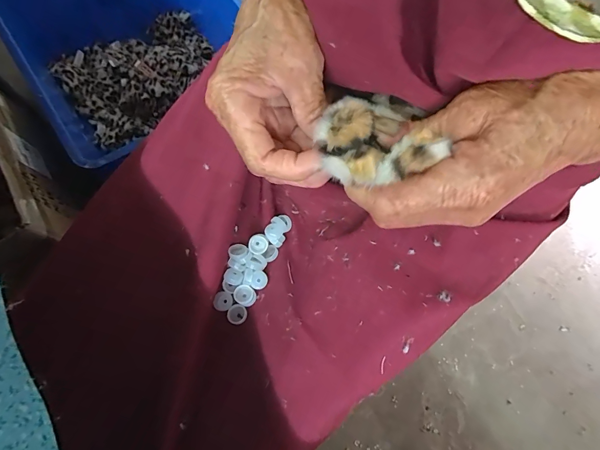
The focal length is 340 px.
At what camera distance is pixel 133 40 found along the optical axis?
3.384 ft

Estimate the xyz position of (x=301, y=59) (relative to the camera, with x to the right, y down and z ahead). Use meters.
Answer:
(0.001, -0.089, 0.182)

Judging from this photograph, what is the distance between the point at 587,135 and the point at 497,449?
95.6cm

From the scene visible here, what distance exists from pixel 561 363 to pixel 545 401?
11.0cm

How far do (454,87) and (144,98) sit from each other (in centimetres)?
92.2

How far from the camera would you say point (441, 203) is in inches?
6.56

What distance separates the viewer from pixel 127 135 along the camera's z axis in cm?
91.0

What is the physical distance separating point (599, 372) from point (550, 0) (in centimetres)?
119.0

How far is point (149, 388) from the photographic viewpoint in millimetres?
250

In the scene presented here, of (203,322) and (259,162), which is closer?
(259,162)

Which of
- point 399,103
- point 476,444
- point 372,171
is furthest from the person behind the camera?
point 476,444

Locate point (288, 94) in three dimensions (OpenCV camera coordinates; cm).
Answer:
(-0.6, -7.6, 19.8)

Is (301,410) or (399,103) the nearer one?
(399,103)

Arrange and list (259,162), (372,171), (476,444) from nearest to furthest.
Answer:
(372,171), (259,162), (476,444)

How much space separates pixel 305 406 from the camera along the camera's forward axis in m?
0.24

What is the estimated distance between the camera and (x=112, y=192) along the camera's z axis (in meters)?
0.30

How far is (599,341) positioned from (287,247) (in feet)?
3.60

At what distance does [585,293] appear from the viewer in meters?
1.01

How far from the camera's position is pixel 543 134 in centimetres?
15.9

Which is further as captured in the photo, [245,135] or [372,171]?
[245,135]

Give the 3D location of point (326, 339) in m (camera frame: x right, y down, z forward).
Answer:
(0.020, 0.085, 0.250)

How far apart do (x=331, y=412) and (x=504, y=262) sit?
17.3cm

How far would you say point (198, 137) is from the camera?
302mm
